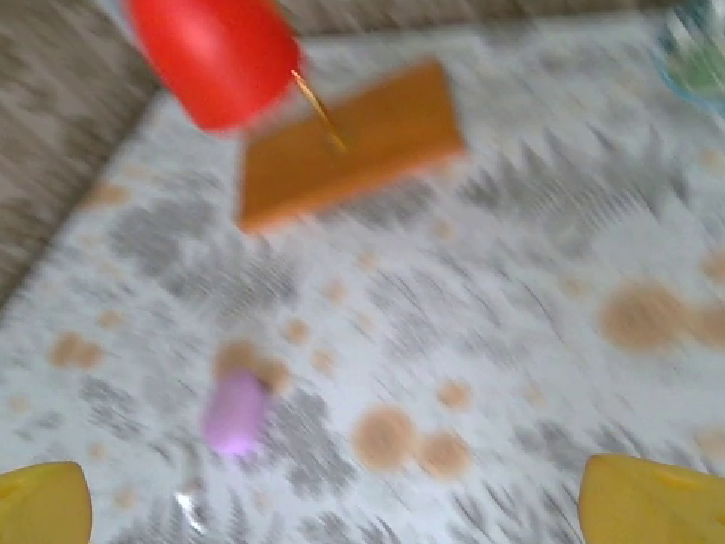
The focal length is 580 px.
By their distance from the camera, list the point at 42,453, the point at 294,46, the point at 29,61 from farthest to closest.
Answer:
the point at 29,61 > the point at 42,453 > the point at 294,46

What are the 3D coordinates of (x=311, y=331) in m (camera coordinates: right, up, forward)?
(-0.040, -0.046, 0.447)

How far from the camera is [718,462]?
29.8 cm

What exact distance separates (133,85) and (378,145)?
487 millimetres

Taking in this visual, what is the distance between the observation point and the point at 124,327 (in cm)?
54.1

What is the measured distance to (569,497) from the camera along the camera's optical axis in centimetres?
31.6

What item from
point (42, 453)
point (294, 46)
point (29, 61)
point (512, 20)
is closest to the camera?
point (294, 46)

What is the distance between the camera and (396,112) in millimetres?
517

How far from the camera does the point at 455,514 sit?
33.4cm

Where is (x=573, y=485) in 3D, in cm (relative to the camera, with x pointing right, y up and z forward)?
(11.3, -11.4, 31.9)

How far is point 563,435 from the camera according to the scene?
0.334 meters

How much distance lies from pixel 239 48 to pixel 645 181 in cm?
27.9

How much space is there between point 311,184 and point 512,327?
0.225m

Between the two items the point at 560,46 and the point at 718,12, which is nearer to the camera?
the point at 718,12

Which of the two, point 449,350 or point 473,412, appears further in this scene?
point 449,350

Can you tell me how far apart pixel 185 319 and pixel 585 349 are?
33.0 centimetres

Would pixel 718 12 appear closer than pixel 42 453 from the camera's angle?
Yes

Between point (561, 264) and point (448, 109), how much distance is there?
175 millimetres

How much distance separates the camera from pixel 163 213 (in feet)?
2.022

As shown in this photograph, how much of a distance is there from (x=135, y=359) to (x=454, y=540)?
32.3 centimetres

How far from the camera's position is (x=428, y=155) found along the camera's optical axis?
479mm

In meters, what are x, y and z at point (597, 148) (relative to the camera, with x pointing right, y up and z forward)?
(0.170, 0.090, 0.431)

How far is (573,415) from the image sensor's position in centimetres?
33.8
